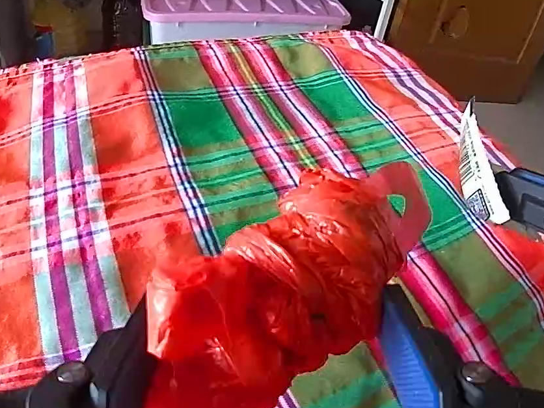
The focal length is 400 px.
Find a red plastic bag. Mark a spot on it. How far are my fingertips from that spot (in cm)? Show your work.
Where the fingertips would meet: at (271, 292), depth ≈ 13.1 cm
Red plastic bag: at (257, 315), depth ≈ 9.2 cm
Ahead = object depth − fingertip depth = 9.2 − 13.1 = -3.9 cm
Right of the fingertips ≈ -0.3 cm
Down from the fingertips ≈ -0.5 cm
Distance = √(ahead² + right² + down²) = √((-3.9)² + (-0.3)² + (-0.5)²) = 3.9 cm
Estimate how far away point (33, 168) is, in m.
0.204
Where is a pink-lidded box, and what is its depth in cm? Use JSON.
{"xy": [188, 6], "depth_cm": 86.2}
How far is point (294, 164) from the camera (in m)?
0.243
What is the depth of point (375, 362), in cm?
16.0
